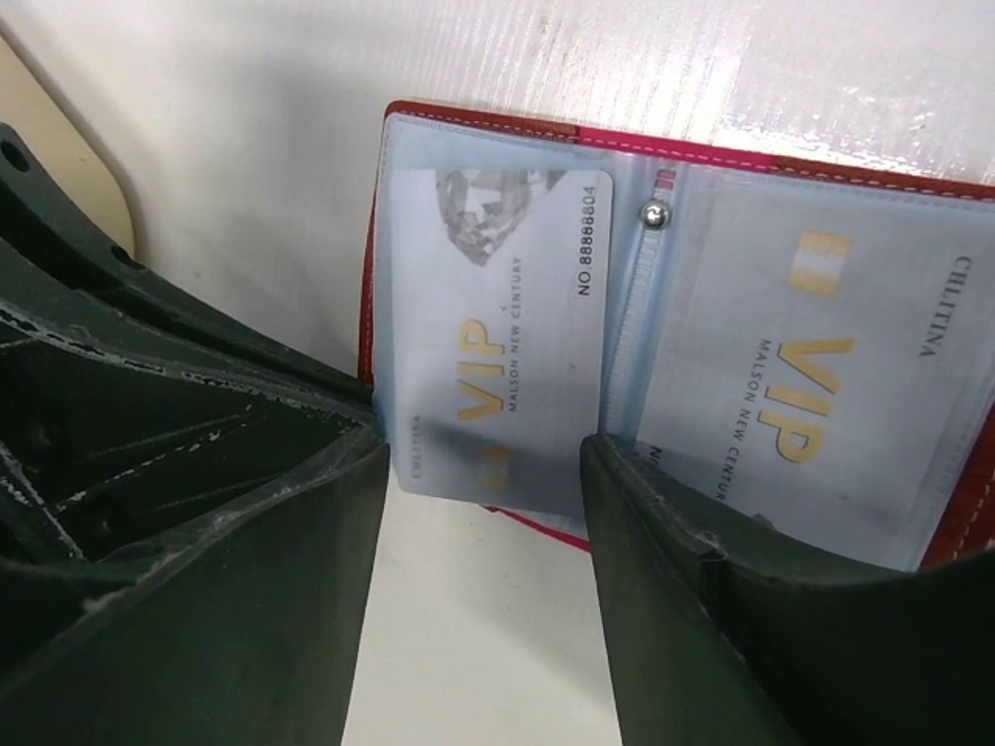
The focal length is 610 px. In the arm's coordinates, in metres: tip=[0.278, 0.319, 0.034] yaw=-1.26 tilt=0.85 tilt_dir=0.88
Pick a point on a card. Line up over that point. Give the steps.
Card: pixel (499, 252)
Spot straight below the gripper: (506, 438)
Offset right in the image ≈ -0.001 m
Offset up in the image ≈ 0.047 m
Image right, in the arm's axes = (cos(yaw), sin(yaw)) = (cos(-1.26), sin(-1.26)) = (0.306, -0.952)
Image up, in the arm's axes = (-sin(yaw), cos(yaw)) = (0.952, 0.306)
Move = offset right × image right + offset up × image up = -0.001 × (0.306, -0.952) + 0.047 × (0.952, 0.306) = (0.044, 0.015) m
New position = tip + move = (0.278, 0.319) + (0.044, 0.015) = (0.322, 0.334) m
Length of the move = √(0.044² + 0.015²) = 0.046 m
Lined up before the move (within 0.02 m)? 0.046 ≥ 0.02, so no
